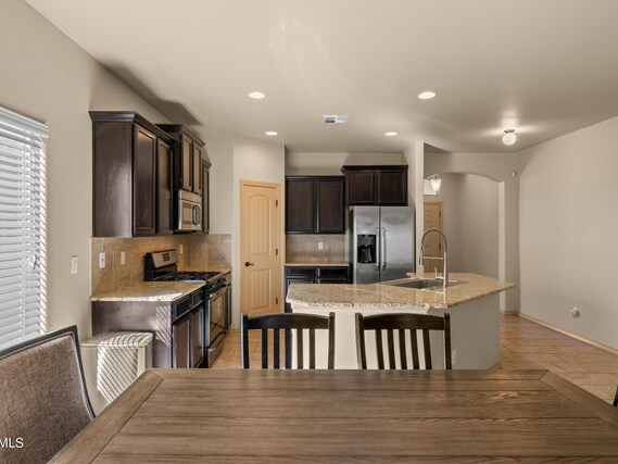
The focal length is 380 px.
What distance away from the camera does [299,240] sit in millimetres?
6201

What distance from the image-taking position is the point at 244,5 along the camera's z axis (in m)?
2.15

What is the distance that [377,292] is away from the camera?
292 cm

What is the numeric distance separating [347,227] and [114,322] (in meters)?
3.94

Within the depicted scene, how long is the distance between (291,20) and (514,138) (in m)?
3.22

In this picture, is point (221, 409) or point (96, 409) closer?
point (221, 409)

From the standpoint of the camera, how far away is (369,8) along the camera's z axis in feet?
7.22

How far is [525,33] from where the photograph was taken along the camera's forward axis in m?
2.49

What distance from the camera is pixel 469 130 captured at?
4910 millimetres

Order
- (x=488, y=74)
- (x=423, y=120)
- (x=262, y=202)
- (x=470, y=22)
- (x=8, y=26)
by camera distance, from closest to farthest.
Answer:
1. (x=8, y=26)
2. (x=470, y=22)
3. (x=488, y=74)
4. (x=423, y=120)
5. (x=262, y=202)

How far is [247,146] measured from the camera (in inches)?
209

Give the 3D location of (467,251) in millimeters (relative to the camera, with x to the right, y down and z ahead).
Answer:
(3263, 404, 7964)

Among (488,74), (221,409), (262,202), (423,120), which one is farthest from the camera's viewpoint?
(262,202)

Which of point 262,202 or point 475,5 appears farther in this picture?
point 262,202

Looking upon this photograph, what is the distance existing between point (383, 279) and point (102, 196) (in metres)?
3.74

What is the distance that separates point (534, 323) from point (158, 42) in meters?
6.00

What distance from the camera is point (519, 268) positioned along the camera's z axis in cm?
616

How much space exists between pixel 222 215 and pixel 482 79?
3.46 metres

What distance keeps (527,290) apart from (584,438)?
18.4 ft

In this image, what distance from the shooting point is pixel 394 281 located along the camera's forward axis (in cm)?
357

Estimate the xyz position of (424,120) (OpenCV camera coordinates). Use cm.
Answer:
(132, -129, 443)

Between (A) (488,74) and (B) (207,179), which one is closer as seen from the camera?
(A) (488,74)

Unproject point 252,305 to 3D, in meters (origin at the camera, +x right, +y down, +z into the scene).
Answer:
(-0.80, 1.04, 5.35)
